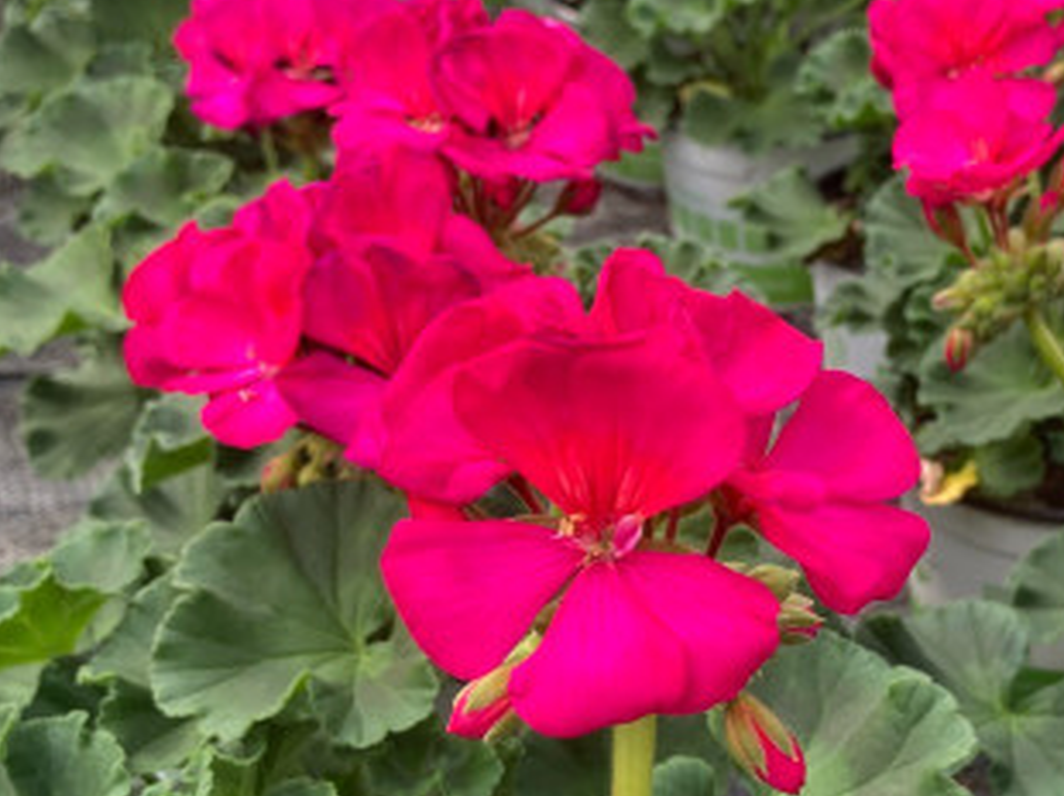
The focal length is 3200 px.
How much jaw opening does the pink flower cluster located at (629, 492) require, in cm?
around 8 cm

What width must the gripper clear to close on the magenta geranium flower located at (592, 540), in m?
around 0.06 m

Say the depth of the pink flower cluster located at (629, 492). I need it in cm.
around 46 cm

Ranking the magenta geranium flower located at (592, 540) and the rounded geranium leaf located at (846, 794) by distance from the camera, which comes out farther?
the rounded geranium leaf

